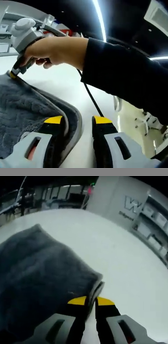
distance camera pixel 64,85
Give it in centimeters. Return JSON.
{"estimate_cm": 28.8}

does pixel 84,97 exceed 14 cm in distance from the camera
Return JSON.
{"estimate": true}

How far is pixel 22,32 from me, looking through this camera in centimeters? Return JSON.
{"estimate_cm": 8.7}

